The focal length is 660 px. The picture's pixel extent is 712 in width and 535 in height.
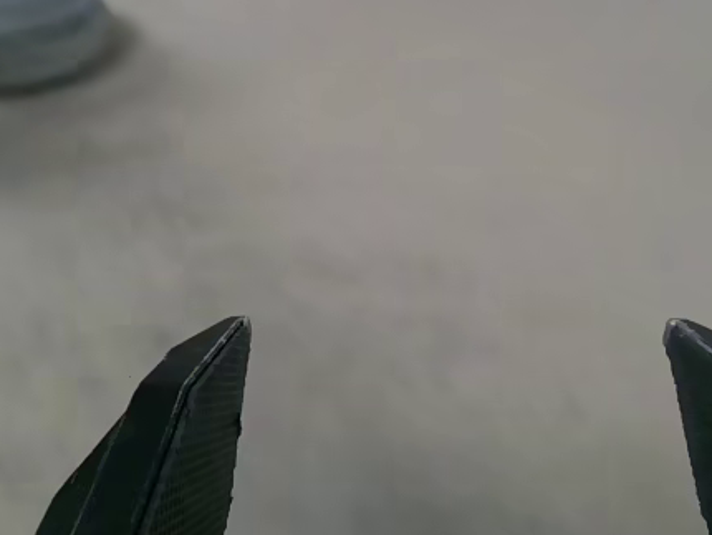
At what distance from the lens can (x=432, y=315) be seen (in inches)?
8.66

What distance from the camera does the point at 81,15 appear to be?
34.9cm

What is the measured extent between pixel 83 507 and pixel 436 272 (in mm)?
181

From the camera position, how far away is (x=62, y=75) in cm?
35.3

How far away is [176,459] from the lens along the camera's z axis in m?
0.073

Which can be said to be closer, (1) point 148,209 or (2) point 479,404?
(2) point 479,404

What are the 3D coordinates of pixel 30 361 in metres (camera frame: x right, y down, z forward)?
(-0.105, 0.030, 0.219)

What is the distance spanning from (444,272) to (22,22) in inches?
10.02

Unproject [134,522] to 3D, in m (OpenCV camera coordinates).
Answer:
(-0.021, 0.025, 0.065)

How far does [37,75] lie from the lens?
1.118ft

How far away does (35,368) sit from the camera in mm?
216

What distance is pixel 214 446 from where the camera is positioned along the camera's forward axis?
8.6 cm

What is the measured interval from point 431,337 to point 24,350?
5.28 inches

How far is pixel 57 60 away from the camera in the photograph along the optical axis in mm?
343

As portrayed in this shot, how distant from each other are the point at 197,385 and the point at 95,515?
0.78 inches

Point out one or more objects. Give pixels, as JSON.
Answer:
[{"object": "table", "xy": [530, 95]}]
